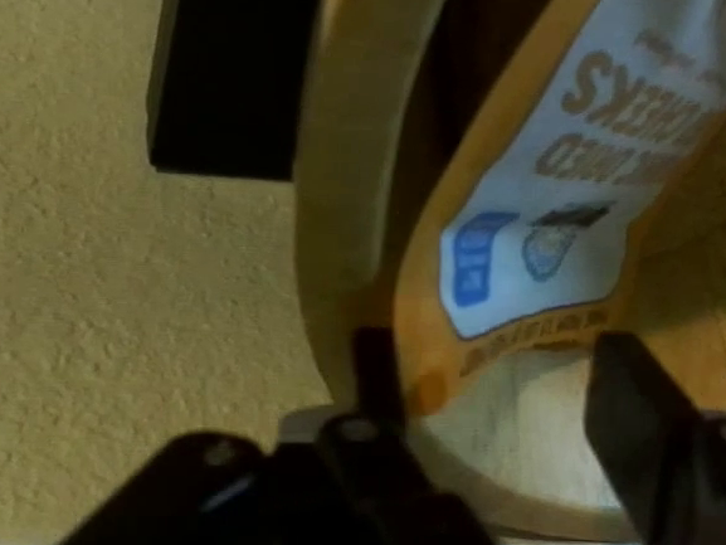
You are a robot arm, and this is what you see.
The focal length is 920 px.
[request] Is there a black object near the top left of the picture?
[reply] Yes, there is.
[request] Of pixel (393,3) and the bag at (559,198), which has the smaller depth? Use a full sentence.
[reply] Comparing how far pixel (393,3) and the bag at (559,198) are from the camera, the nearer is pixel (393,3).
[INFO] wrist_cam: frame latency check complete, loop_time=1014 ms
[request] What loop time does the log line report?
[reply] 1014 ms
[request] What distance is pixel (150,8) from the camera at, in cm? Use a full sentence.
[reply] By my estimate, pixel (150,8) is 39.3 cm from the camera.
[request] Tell me the distance from the viewpoint to pixel (78,380). Give it in cm. Use a full sentence.
[reply] Pixel (78,380) has a depth from the camera of 25.3 cm.
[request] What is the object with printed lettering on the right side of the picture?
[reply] It is an orange and white food bag.
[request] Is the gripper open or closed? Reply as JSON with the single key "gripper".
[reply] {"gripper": "open"}
